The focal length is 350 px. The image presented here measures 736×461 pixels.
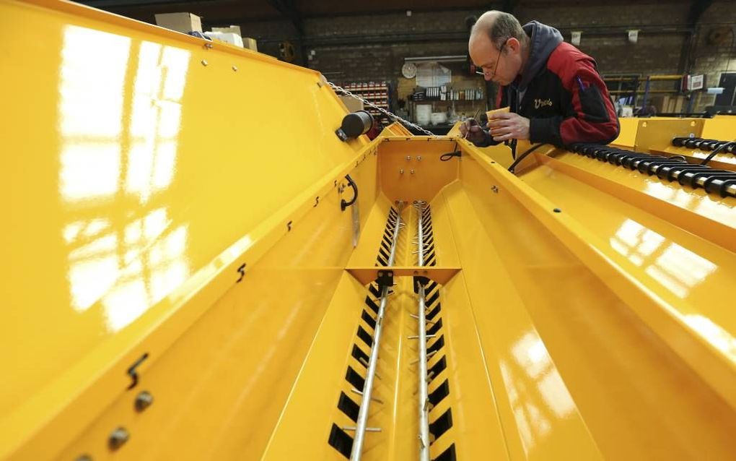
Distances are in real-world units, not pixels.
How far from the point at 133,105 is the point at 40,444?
27.8 inches

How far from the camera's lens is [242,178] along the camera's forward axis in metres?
0.89

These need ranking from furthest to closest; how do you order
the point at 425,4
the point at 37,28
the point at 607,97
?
the point at 425,4 > the point at 607,97 > the point at 37,28

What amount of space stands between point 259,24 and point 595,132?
9204mm

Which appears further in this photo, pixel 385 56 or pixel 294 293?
pixel 385 56

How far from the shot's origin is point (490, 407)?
0.84 m

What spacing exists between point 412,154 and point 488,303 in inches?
68.3

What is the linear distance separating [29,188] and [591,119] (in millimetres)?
1962

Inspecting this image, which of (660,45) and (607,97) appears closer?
(607,97)

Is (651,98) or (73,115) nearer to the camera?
(73,115)

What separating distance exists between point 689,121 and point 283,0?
25.4 feet

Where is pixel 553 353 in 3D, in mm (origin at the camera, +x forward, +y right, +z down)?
(831, 447, 296)

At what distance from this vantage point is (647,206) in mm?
943

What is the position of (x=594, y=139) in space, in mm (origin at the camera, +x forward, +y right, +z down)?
(1681, 1104, -441)

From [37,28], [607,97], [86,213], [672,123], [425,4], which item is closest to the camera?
[86,213]

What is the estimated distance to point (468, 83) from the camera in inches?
334

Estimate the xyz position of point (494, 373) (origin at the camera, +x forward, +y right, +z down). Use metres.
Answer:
(0.92, 0.34, 0.38)

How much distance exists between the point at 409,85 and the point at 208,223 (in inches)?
348

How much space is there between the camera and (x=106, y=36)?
0.81m

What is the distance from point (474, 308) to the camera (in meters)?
1.20

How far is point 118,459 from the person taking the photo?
38cm

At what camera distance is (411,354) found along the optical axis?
46.6 inches

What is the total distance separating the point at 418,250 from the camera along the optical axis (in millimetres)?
1974
